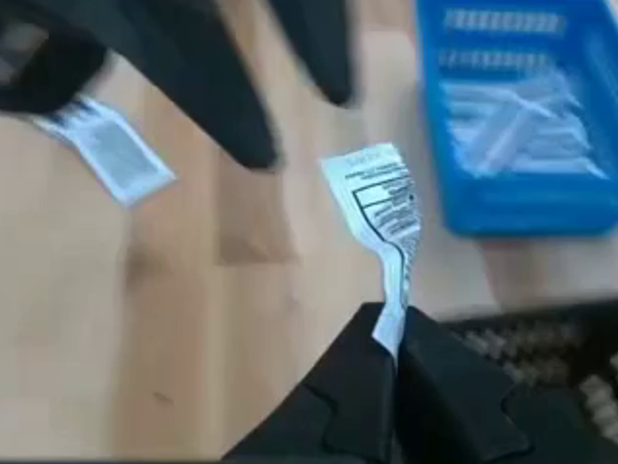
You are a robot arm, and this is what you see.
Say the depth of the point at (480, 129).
36.1 centimetres
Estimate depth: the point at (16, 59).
19.2 centimetres
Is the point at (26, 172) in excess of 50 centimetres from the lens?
No
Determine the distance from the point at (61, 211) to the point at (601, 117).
29.8 centimetres
